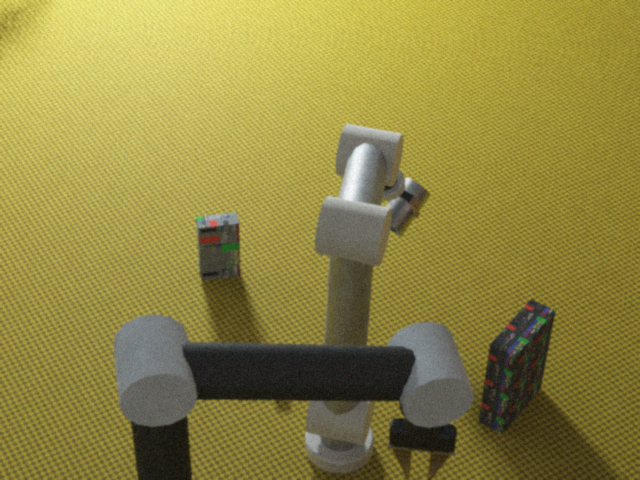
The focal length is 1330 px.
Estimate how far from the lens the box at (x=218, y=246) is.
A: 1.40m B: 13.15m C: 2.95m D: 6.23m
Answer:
C
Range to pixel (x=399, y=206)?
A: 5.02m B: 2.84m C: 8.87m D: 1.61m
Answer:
B
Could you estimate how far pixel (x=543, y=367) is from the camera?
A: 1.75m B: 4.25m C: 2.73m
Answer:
C
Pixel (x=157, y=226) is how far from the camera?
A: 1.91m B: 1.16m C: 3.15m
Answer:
C
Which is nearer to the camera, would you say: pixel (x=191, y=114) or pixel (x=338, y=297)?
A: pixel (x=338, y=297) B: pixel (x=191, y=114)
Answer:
A
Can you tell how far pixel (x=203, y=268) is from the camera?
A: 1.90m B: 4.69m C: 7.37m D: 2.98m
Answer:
D
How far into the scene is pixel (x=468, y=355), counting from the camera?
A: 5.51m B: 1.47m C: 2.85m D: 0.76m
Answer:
C
